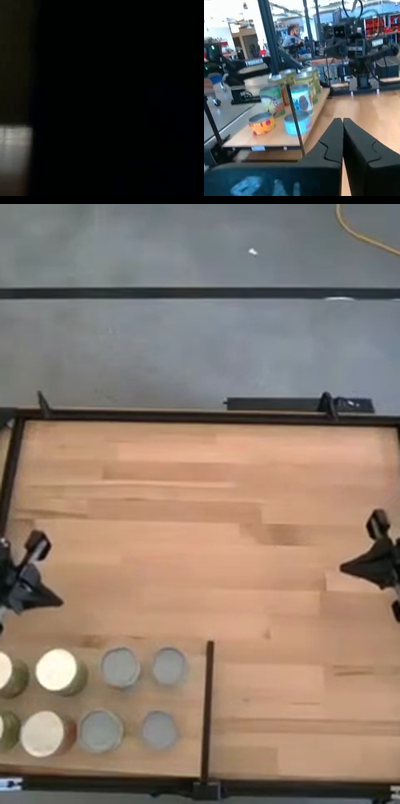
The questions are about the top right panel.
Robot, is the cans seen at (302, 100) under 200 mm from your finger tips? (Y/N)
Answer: N
